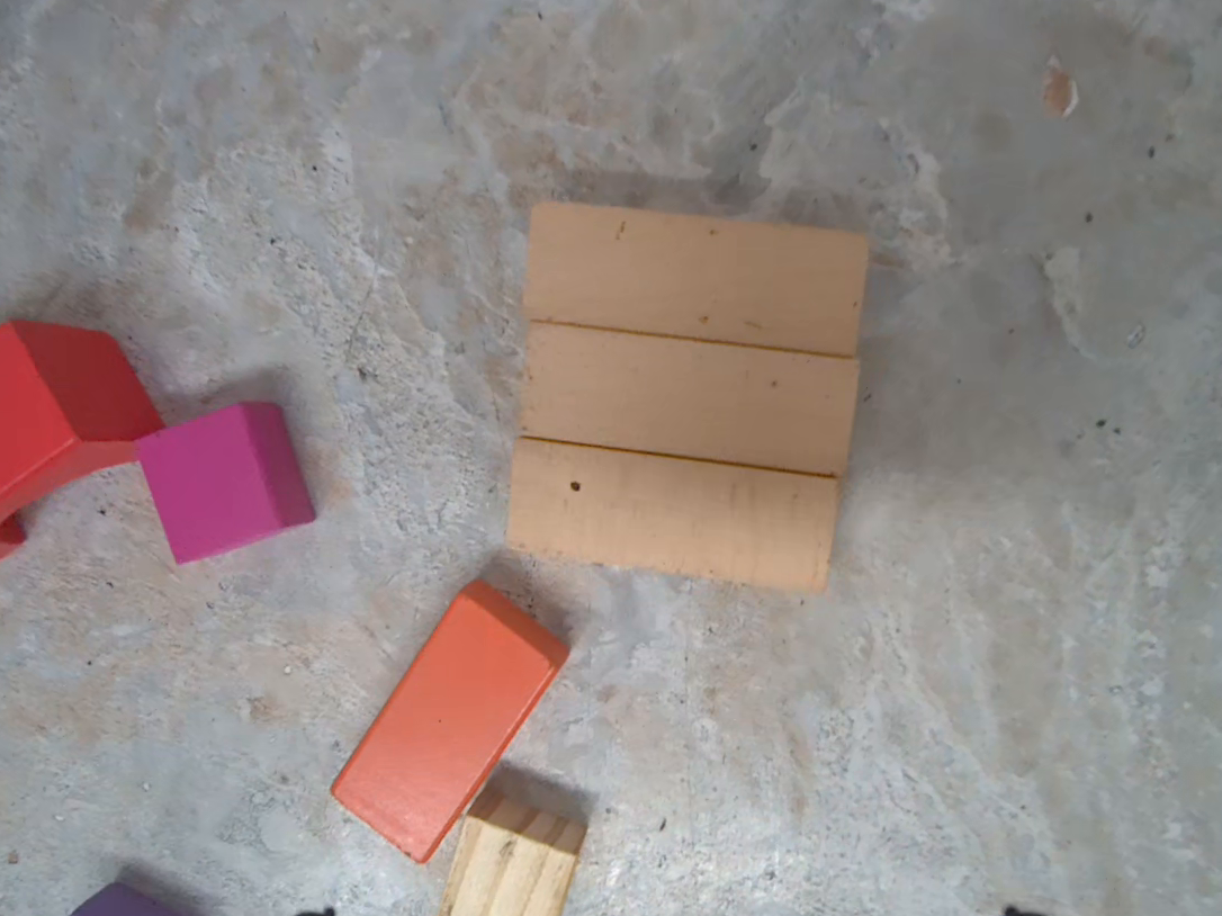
1. If the small tan block near (517, 855) got shoved toward the pink block near (224, 476), would it move to the right from the camera's view?
no
2. If the arm on the image's left takes whichever of the two is further left, which does it take, the orange block near (472, 687) or the pink block near (224, 476)?
the pink block
